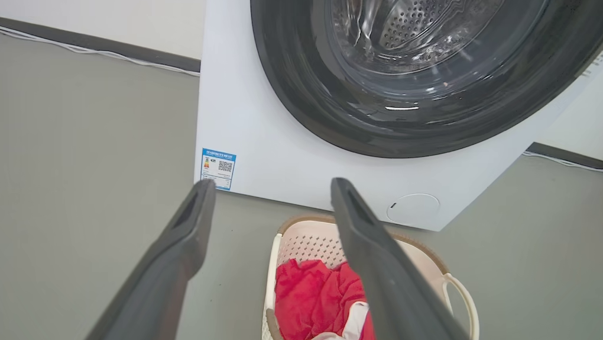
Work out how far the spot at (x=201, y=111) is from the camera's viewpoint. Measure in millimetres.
525 mm
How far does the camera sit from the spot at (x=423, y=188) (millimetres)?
646 mm
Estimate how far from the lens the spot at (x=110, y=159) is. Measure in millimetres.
620 mm
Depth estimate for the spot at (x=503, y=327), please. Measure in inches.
26.3 in
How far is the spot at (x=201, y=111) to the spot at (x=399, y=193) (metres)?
0.451 m
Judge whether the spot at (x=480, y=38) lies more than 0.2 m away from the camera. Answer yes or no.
yes
